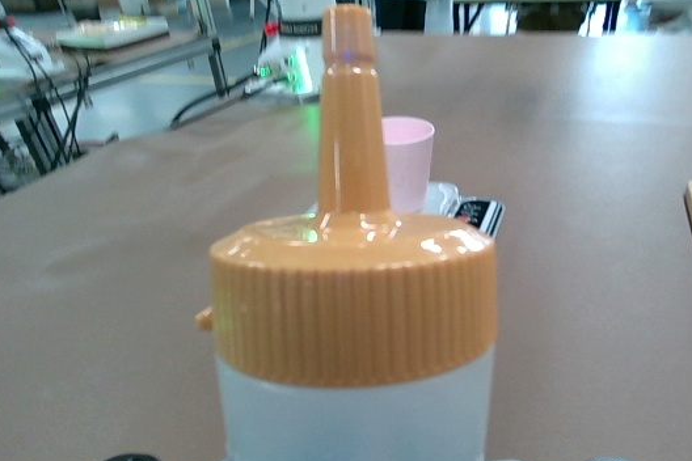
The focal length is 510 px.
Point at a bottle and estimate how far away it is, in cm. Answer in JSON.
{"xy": [350, 318], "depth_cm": 7.1}
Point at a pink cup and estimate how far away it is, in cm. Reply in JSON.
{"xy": [408, 135], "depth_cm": 51.7}
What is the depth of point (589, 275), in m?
0.489
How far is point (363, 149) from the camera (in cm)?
8.7
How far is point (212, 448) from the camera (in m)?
0.341
